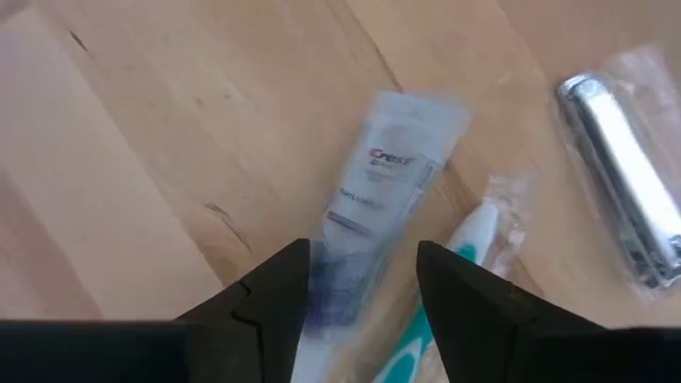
Prompt: In a pixel editor, which arrow, right or left, would you hold to drag a marker placed on the nail clipper at x=621, y=181 over to the Crest toothpaste tube at x=378, y=203? Return JSON.
Response: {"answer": "left"}

Prompt: If the arm reached for the image centre instead of the teal toothbrush at x=478, y=231, which way would it be off from the teal toothbrush at x=478, y=231, right or left? Return JSON.
Response: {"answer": "left"}

Prompt: If the arm is centered on the Crest toothpaste tube at x=378, y=203 and needs to be centered on the nail clipper at x=621, y=181, does it move right or left in the camera view? Return JSON.
Response: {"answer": "right"}

